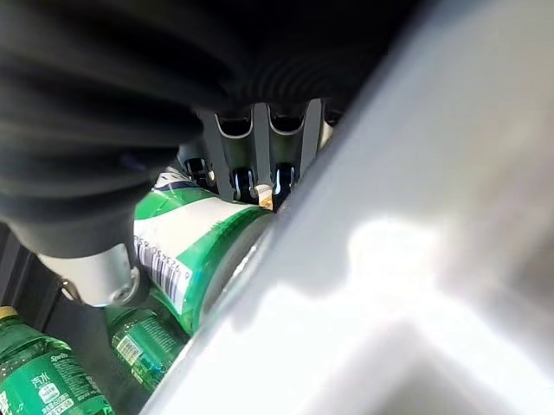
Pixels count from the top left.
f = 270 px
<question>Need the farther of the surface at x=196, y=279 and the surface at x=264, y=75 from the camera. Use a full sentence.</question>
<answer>Checking the surface at x=196, y=279 against the surface at x=264, y=75, the farther from the camera turns out to be the surface at x=196, y=279.</answer>
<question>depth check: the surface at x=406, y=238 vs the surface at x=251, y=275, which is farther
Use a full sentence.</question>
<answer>Comparing the surface at x=406, y=238 with the surface at x=251, y=275, the object at greater depth is the surface at x=251, y=275.</answer>
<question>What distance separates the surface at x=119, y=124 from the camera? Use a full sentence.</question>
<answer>Measured from the camera, the surface at x=119, y=124 is 2 in away.</answer>
